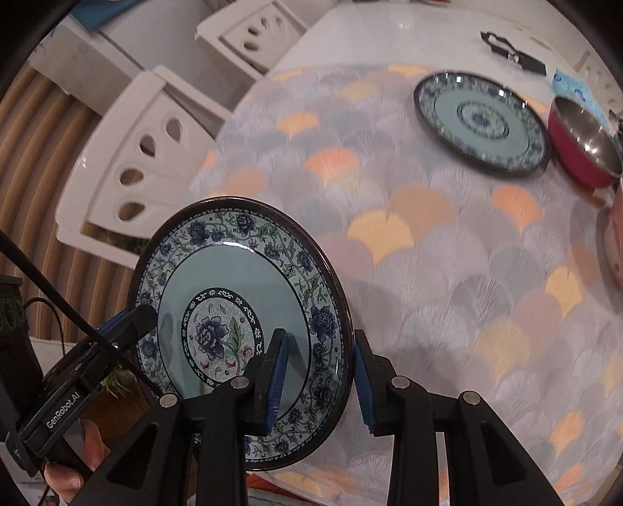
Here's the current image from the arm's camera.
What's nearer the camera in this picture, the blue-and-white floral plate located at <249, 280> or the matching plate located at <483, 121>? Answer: The blue-and-white floral plate
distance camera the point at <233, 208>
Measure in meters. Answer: Approx. 0.125 meters
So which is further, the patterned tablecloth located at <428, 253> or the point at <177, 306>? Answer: The patterned tablecloth located at <428, 253>
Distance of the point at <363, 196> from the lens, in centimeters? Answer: Approx. 20.7 centimeters
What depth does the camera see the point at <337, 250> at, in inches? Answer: Approx. 8.0 inches
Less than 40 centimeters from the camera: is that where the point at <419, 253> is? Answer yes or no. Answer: Yes
